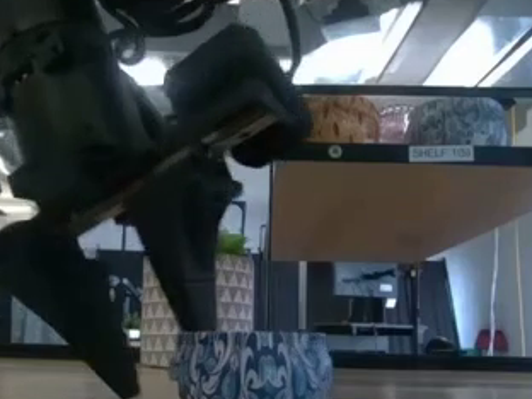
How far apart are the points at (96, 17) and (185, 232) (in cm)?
11.1
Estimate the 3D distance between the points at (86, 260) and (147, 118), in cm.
7.4
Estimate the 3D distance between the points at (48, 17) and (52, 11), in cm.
0.4
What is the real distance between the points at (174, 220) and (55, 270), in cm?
6.6
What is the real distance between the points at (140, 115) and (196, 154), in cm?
6.6
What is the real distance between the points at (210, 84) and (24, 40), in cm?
9.6
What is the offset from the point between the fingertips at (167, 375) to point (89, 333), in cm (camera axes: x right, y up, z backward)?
-3.4, 1.8, -0.2
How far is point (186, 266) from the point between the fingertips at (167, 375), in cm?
5.1
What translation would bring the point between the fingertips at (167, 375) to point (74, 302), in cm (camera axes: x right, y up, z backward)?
-4.1, 3.1, -0.5
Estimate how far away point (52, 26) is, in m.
0.23
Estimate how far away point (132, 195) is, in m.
0.21
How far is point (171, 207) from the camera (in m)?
0.21
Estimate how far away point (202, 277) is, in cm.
22.8
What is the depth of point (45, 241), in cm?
25.3
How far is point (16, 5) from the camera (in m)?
0.24
